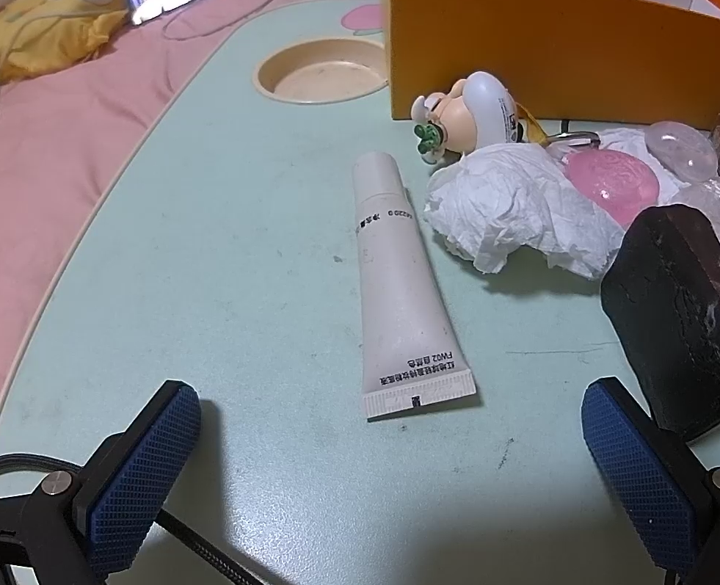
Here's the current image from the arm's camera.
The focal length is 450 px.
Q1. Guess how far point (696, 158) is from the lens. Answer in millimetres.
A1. 148 millimetres

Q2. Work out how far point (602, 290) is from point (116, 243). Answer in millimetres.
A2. 172 millimetres

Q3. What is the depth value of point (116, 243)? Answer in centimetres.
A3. 15.5 centimetres

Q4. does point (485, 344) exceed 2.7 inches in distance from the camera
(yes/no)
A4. yes

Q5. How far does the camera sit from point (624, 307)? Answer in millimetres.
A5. 111 millimetres

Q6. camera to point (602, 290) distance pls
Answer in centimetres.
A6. 12.2 centimetres

